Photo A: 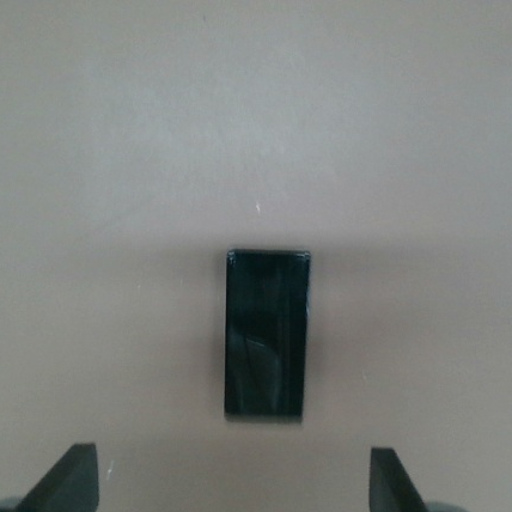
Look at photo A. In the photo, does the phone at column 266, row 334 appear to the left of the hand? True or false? False.
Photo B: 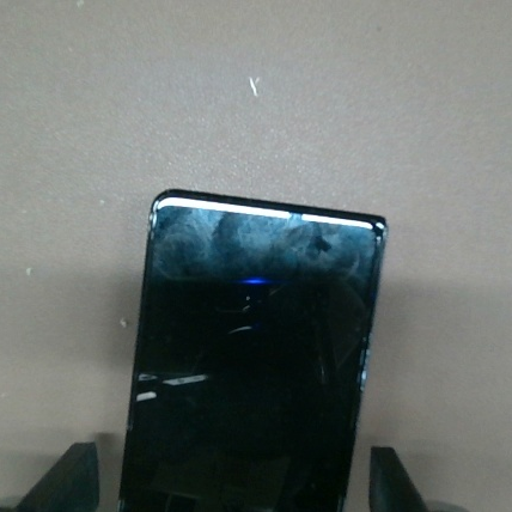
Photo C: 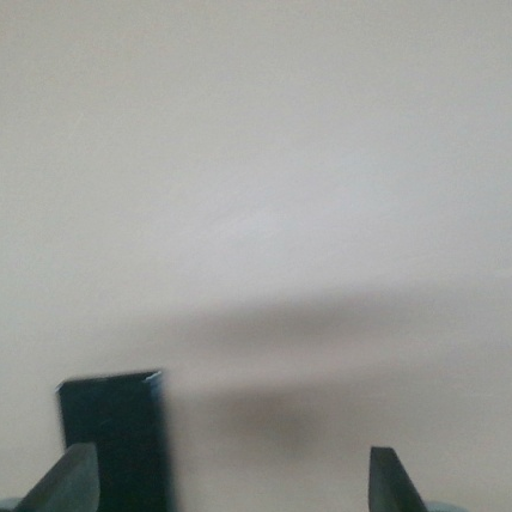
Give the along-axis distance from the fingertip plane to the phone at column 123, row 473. About 0.142 metres.
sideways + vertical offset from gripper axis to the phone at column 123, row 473 Left 0.086 metres; down 0.083 metres.
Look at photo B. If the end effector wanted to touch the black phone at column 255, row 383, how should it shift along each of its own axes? Right 0.007 metres; up 0.033 metres; back 0.018 metres.
